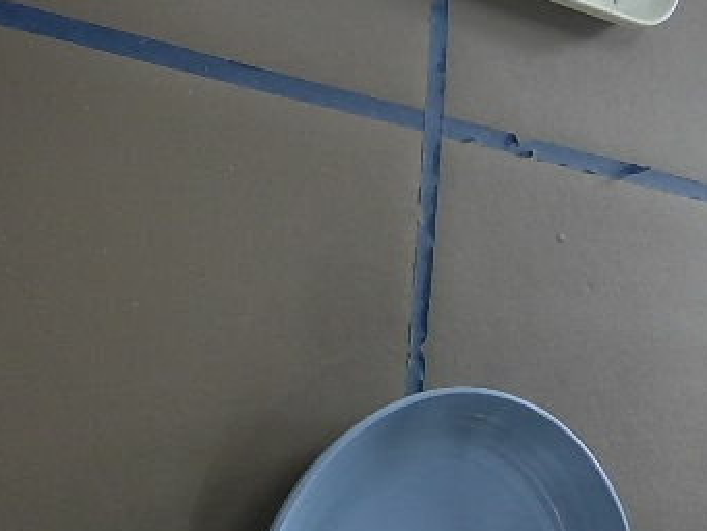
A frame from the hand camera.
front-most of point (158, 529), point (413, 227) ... point (158, 529)
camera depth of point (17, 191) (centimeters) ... 34.6
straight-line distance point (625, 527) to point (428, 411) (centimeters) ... 11.9
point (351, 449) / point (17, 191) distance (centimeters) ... 16.3
